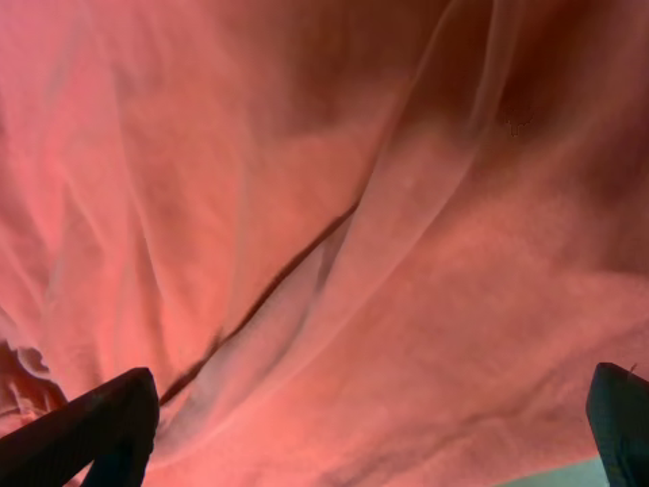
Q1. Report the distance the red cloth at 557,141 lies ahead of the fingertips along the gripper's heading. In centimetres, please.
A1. 4.5

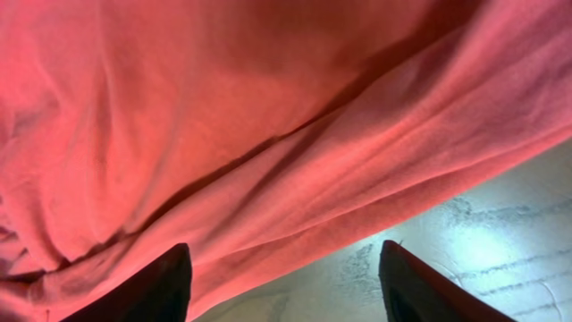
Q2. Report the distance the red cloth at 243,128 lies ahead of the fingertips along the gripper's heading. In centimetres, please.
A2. 10.0

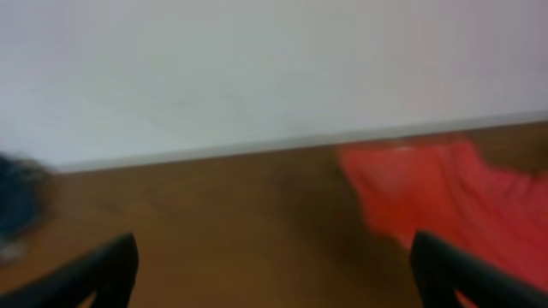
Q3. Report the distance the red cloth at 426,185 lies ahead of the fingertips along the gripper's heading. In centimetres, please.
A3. 32.3

